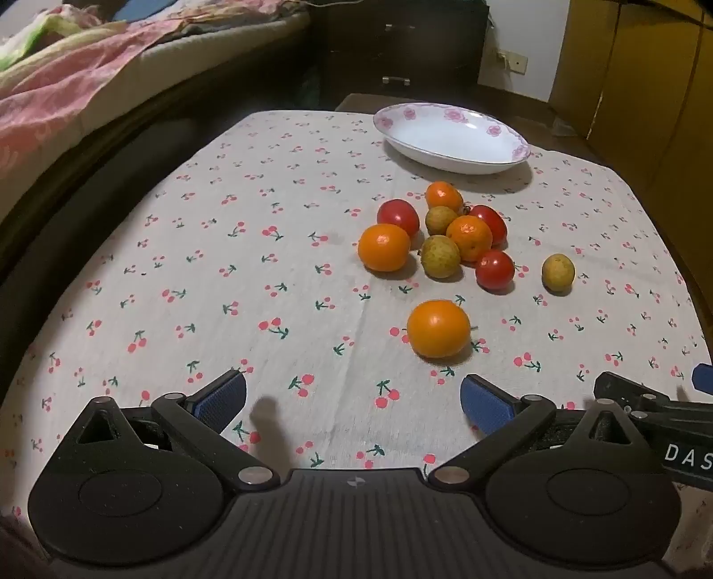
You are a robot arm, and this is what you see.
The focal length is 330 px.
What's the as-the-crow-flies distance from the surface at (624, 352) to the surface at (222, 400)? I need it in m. About 0.266 meters.
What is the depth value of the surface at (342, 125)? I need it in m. About 0.404 meters.
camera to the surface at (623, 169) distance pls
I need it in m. About 0.712 meters.
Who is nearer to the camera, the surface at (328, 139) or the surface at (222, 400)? The surface at (222, 400).
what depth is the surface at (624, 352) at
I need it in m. About 0.189 meters.
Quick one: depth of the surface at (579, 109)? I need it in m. About 0.910 meters.
